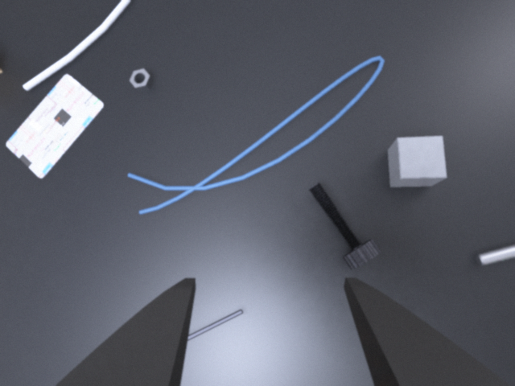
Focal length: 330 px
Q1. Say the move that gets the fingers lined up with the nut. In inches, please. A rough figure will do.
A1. 4 inches left and 2 inches up.

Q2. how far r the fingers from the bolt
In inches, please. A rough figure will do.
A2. It's 5 inches.

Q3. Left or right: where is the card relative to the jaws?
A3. Looks like left.

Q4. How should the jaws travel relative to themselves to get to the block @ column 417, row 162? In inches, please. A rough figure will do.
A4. 4 inches right, 0 inches up and 4 inches forward from the fingertips.

